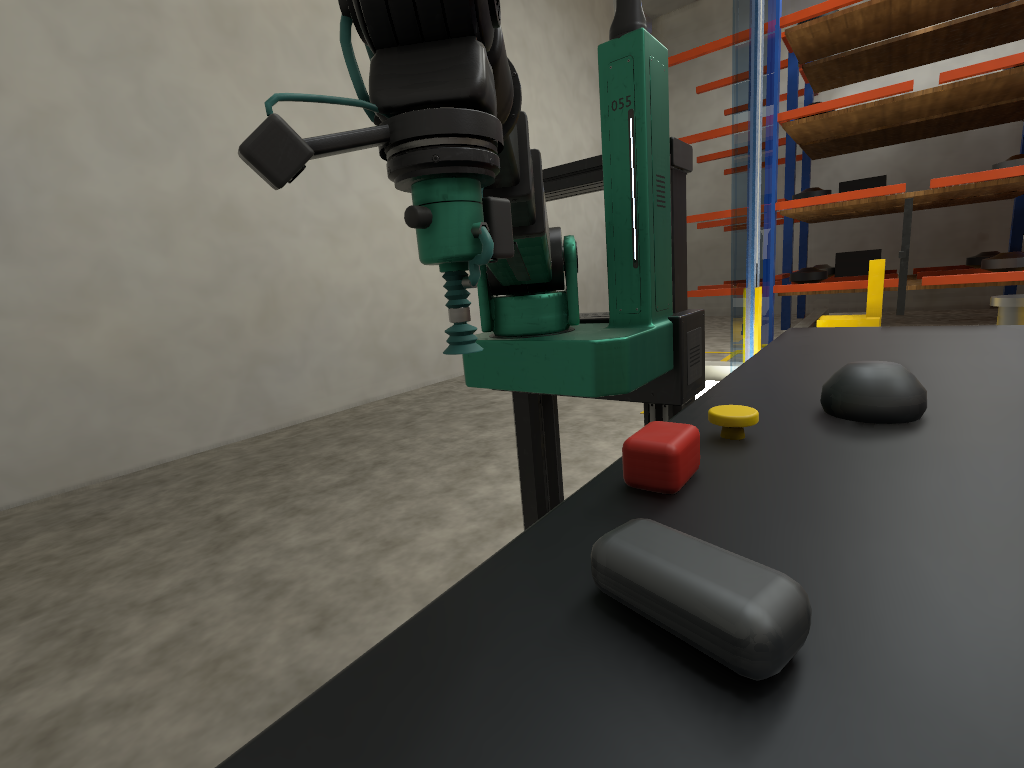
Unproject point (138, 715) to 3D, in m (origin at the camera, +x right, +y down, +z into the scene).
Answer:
(-1.025, 0.910, 1.329)

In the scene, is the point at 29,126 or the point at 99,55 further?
the point at 99,55

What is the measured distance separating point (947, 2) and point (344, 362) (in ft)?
24.37

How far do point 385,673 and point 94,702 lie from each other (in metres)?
1.74

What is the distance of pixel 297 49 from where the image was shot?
413.9cm

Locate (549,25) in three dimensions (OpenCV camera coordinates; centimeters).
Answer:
(54.3, -519.4, 701.6)

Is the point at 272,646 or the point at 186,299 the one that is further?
the point at 186,299

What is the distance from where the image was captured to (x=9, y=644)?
1.67 m

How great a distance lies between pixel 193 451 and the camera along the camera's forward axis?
368.8 centimetres

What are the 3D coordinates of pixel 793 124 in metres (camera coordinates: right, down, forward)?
(3.339, -3.078, 5.744)

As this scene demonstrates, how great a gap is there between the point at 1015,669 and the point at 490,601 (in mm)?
294

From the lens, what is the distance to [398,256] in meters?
5.11

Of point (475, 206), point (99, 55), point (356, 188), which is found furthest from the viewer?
point (356, 188)

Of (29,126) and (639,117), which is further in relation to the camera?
(29,126)

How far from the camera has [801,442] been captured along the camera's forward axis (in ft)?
1.94

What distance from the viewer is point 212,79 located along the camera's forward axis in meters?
3.64

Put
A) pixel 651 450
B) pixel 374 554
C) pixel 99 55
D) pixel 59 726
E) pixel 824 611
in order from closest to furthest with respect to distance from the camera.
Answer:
pixel 824 611
pixel 651 450
pixel 59 726
pixel 374 554
pixel 99 55

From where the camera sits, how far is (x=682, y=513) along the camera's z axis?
446 millimetres

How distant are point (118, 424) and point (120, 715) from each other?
2.63 meters

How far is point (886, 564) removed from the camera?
1.142 ft

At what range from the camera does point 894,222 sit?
8.20m

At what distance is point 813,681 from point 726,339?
7.37 metres

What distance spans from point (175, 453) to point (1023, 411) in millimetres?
4361
